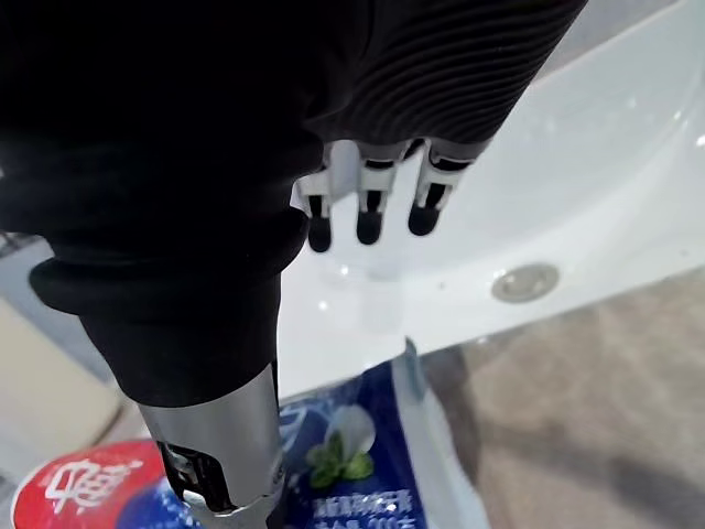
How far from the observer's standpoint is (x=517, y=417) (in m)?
0.178

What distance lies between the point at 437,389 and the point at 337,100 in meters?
0.203

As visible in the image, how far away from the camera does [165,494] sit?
0.145m

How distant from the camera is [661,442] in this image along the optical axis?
13.4cm

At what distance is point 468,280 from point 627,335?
0.142 meters

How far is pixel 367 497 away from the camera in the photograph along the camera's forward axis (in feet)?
0.398

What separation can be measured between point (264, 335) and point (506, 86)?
0.254 feet

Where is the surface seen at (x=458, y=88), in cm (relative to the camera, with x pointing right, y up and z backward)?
(2.5, 4.2, -7.3)

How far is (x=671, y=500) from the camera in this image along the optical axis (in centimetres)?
11.9

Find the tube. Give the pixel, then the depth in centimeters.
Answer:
(353, 452), 13.2 centimeters

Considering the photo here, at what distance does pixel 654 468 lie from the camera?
12.9 centimetres

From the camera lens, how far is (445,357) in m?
0.241

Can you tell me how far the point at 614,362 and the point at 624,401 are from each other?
0.025m

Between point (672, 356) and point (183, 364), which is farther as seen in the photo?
point (672, 356)

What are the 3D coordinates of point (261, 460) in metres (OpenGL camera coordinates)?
(-0.022, -0.048, -0.086)

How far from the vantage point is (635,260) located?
0.732 feet

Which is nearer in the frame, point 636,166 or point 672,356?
point 672,356
